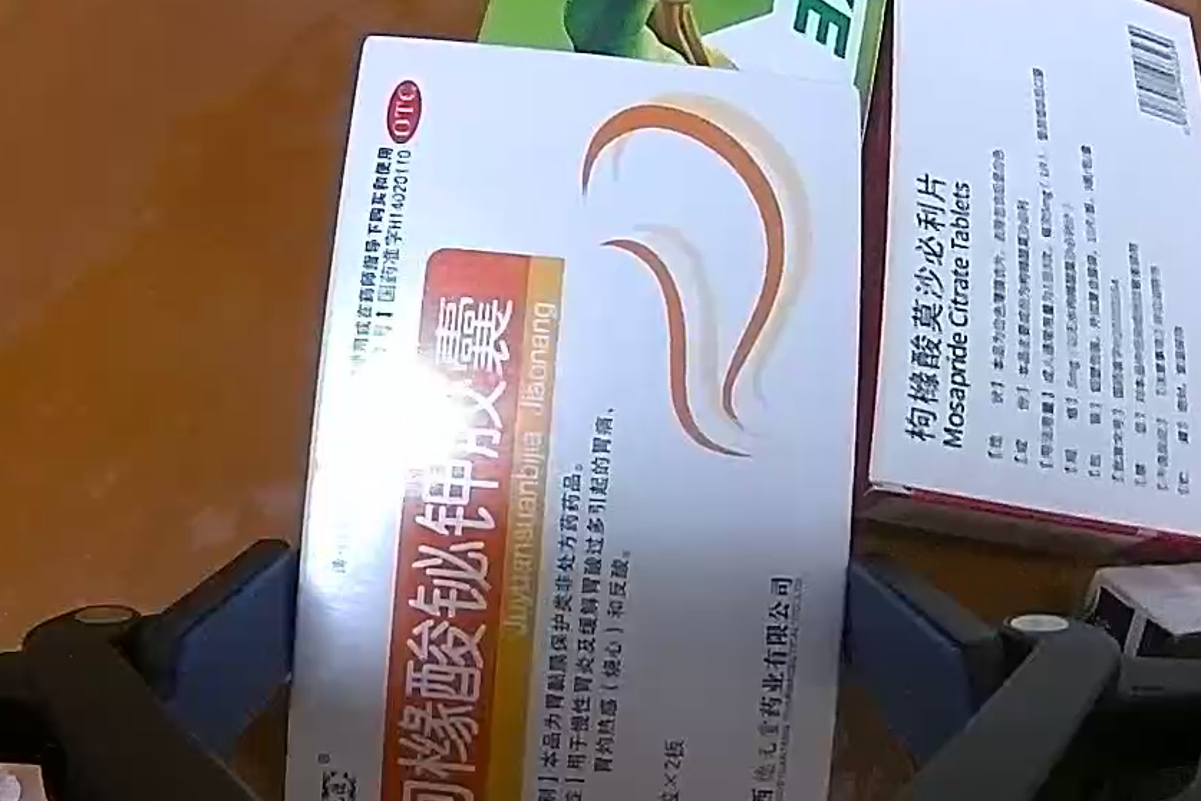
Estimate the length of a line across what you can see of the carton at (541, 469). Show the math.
Real size ~ 7.0 cm
Edge pixels: (313, 451), (847, 495)
Size in the image = sqrt((847 - 313)**2 + (495 - 451)**2) = 536 px
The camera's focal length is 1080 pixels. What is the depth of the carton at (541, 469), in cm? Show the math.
Distance = focal length * real size / size in the image = 1080 * 7.0 / 536 = 14.1 cm
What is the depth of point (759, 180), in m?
0.147
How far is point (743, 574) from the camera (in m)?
0.136
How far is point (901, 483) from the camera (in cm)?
16.2
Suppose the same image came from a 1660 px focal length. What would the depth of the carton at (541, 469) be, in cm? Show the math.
Distance = focal length * real size / size in the image = 1660 * 7.0 / 536 = 21.7 cm
